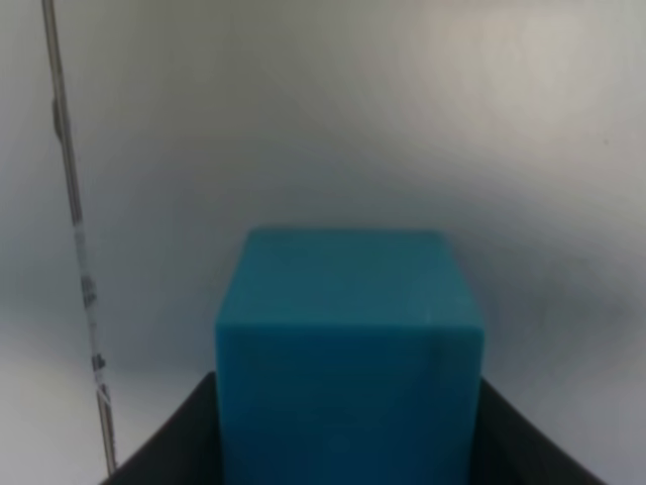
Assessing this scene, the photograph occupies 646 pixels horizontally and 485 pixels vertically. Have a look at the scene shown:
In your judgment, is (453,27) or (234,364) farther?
(453,27)

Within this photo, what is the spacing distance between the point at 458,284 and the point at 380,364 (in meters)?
0.023

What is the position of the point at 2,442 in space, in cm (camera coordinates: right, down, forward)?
(-8.1, 4.9, 15.4)

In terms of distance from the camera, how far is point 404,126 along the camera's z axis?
123 millimetres

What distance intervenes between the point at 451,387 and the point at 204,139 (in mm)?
67

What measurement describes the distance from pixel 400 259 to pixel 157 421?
76 millimetres

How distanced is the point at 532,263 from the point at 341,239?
0.137 ft

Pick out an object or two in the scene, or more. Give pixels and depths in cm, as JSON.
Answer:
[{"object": "sky-blue cube", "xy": [347, 354], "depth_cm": 9.5}]

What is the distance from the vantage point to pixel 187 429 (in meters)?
0.096

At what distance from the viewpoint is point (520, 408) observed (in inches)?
5.76

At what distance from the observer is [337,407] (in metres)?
0.097

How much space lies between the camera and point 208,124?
122mm

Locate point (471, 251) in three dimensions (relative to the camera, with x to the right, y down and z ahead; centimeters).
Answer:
(3.1, 0.1, 13.2)

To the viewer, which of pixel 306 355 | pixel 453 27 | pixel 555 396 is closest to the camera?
pixel 306 355

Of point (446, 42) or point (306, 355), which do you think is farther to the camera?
point (446, 42)

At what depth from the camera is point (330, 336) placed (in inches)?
3.69

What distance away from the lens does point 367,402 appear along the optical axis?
9.7 cm

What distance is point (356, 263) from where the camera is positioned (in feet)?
0.376
